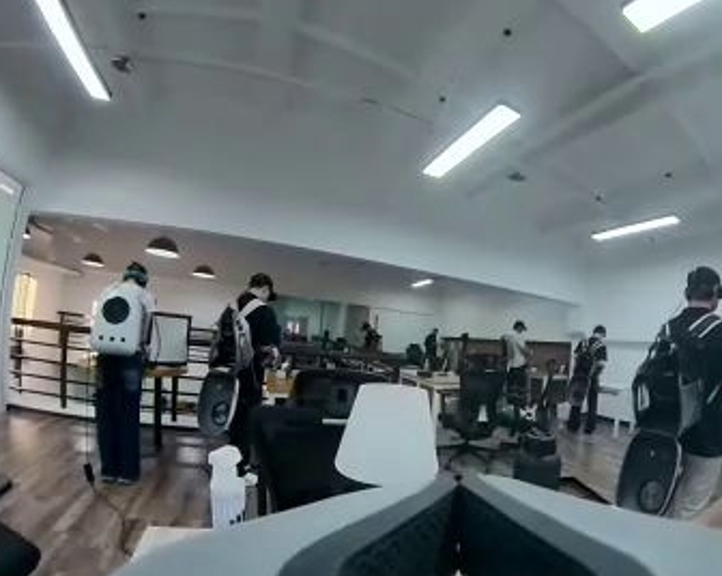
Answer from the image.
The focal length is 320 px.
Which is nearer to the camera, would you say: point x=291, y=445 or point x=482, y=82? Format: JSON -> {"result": "point x=291, y=445"}
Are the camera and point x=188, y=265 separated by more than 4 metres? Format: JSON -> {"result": true}
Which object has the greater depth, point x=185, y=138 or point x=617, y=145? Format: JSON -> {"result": "point x=185, y=138"}
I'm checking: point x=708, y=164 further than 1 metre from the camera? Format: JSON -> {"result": true}
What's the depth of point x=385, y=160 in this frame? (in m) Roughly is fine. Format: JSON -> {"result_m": 4.1}
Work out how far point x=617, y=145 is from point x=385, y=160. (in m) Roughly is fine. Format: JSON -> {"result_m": 2.8}
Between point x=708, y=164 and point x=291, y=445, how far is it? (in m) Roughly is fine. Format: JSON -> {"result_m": 4.5}
